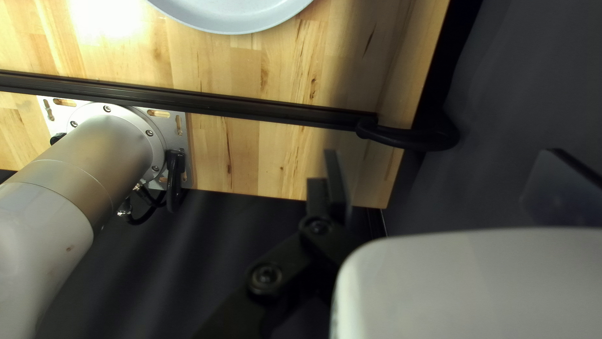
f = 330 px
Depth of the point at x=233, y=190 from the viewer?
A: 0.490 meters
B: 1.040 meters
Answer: A
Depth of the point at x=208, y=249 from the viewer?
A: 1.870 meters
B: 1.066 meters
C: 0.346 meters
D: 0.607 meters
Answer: D
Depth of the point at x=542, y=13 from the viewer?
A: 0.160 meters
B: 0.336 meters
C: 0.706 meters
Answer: B
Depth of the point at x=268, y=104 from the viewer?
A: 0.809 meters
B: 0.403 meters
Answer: B
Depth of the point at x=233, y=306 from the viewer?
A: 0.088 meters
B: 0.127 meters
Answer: A
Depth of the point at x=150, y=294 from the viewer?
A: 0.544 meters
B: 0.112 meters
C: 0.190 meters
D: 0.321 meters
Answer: A
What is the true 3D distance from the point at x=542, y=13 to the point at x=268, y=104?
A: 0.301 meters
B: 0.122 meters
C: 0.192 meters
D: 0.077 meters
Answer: A
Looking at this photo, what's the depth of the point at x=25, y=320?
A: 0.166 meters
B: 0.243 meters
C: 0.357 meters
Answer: B
